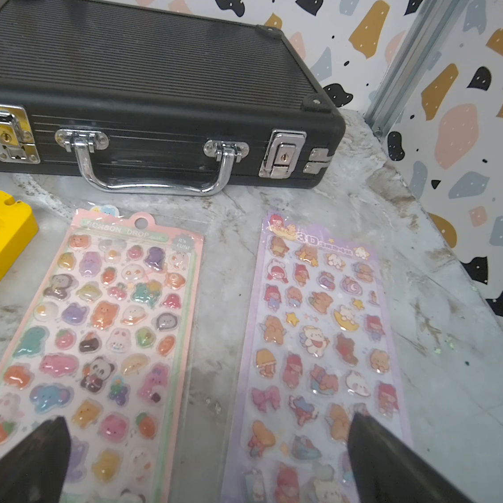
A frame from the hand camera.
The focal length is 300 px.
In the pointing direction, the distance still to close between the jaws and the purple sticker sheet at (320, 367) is 7 centimeters.
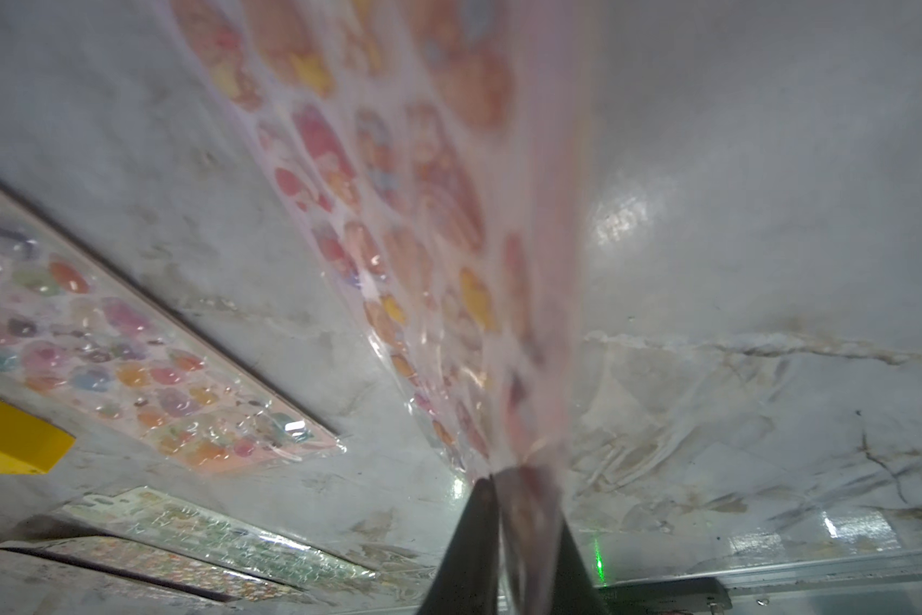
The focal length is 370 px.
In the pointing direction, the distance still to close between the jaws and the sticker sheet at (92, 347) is 4 centimeters.
